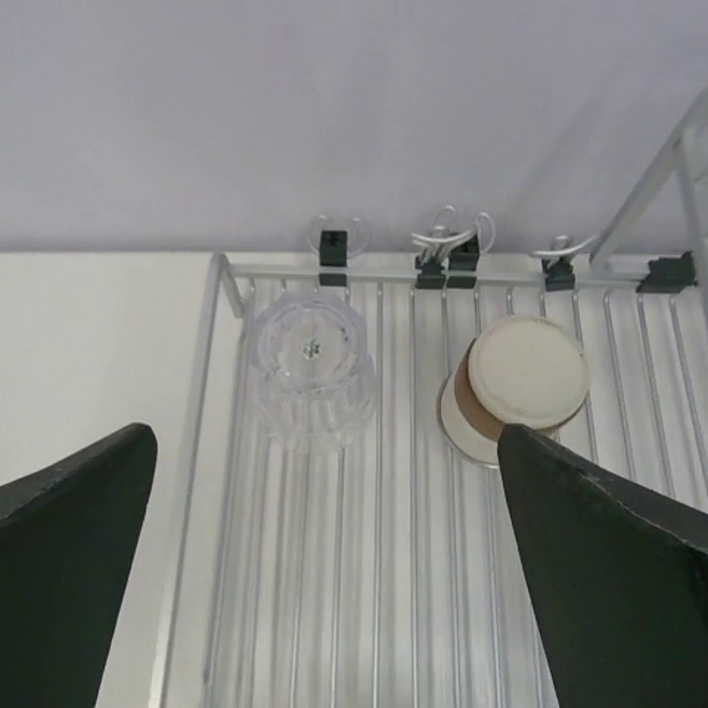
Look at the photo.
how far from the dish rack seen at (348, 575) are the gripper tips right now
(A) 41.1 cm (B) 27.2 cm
(B)

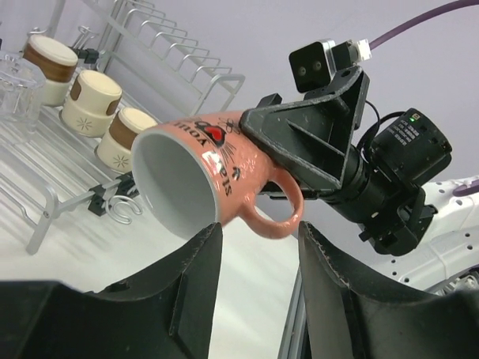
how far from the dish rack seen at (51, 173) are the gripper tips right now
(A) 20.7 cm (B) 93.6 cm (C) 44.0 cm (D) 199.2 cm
(C)

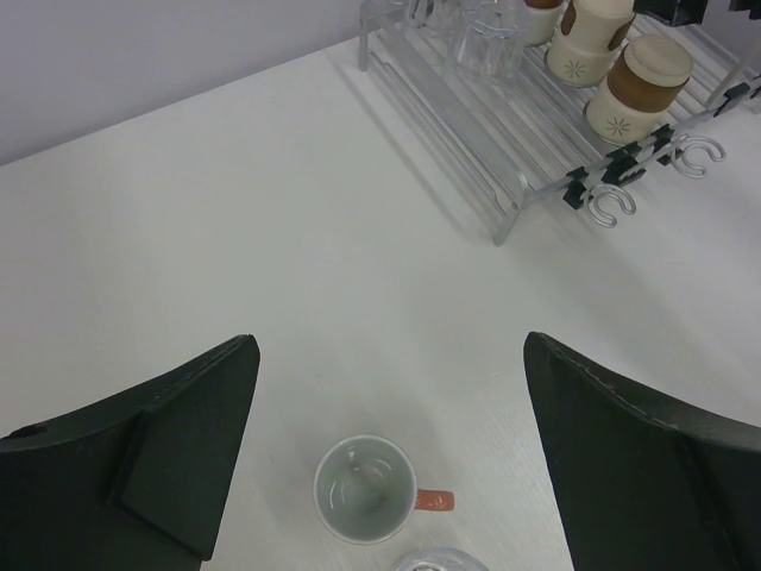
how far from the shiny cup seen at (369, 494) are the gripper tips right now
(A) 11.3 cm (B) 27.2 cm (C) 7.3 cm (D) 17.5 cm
(B)

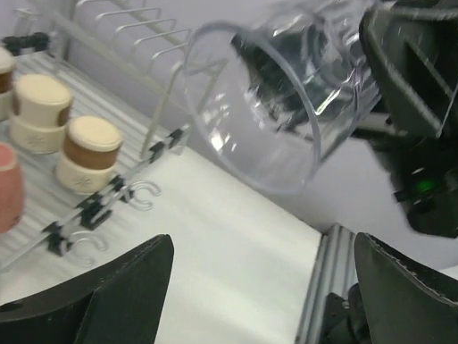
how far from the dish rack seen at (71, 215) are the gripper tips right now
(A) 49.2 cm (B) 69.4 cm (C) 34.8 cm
(C)

